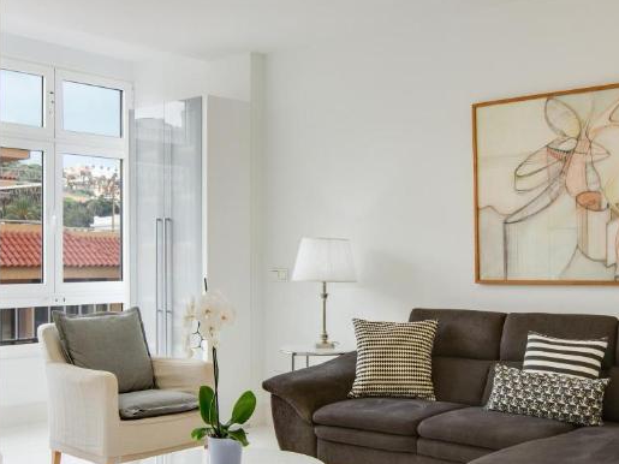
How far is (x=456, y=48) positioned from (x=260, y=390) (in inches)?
105

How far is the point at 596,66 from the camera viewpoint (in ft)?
14.5

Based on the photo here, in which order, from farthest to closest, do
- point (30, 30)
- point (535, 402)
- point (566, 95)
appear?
point (30, 30) > point (566, 95) > point (535, 402)

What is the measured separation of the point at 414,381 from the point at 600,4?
7.33ft

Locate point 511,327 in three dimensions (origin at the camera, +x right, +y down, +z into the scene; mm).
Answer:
(1066, 504, 4378)

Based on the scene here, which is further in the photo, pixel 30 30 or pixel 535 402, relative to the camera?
pixel 30 30

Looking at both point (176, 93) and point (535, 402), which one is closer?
point (535, 402)

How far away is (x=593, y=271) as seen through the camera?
4.37 meters

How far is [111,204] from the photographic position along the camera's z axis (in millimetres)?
6859

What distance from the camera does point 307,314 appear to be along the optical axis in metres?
5.77

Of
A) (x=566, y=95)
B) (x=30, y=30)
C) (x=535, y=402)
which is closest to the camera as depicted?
(x=535, y=402)

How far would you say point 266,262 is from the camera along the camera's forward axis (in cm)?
605

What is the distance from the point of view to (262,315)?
601 centimetres

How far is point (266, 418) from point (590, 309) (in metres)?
2.51

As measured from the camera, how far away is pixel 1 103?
6291mm

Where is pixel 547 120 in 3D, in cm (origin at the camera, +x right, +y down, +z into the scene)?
(131, -61, 459)

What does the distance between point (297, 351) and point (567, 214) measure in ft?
5.83

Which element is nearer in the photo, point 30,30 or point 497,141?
point 497,141

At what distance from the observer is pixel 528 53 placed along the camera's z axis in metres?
4.72

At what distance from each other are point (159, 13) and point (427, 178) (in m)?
1.86

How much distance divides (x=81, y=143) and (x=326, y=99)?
2.04 meters

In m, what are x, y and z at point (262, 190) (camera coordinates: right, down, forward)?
(-0.32, -0.29, 6.06)

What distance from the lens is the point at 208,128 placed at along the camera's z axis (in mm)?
5723
